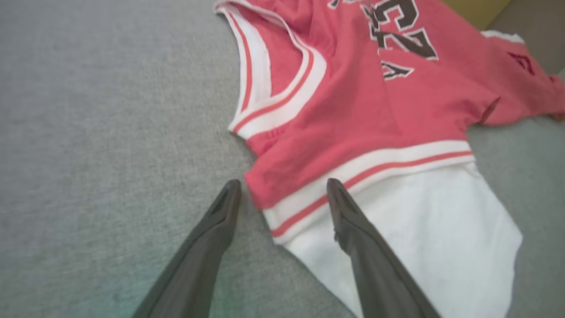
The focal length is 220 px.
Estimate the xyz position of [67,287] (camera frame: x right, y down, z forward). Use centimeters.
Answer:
(-7.7, 4.3, 7.3)

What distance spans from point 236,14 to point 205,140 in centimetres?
14.3

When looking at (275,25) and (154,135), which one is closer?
(154,135)

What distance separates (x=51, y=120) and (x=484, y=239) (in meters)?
0.24

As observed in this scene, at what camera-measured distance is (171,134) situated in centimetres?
11.3

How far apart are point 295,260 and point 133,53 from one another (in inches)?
6.39

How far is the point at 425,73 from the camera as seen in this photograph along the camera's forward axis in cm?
19.6

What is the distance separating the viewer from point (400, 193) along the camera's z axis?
0.410ft

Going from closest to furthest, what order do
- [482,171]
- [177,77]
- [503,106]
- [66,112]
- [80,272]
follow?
1. [80,272]
2. [66,112]
3. [177,77]
4. [482,171]
5. [503,106]

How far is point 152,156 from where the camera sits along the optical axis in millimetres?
104

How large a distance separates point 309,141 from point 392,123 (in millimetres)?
73

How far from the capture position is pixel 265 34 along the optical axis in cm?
17.8

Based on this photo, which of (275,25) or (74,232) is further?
(275,25)

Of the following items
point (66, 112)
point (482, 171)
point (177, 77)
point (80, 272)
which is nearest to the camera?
point (80, 272)

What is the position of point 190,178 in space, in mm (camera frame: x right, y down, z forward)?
(-45, 5, 104)

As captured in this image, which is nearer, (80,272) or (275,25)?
(80,272)

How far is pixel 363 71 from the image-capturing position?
14.8cm

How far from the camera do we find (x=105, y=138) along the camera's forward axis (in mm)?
103

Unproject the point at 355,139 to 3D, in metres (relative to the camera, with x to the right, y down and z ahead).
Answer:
(0.043, -0.017, 0.128)

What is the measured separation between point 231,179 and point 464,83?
0.747 ft

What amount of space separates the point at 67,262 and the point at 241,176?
0.08 meters

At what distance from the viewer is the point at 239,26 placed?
0.584 feet

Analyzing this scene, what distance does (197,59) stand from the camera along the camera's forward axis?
0.15m
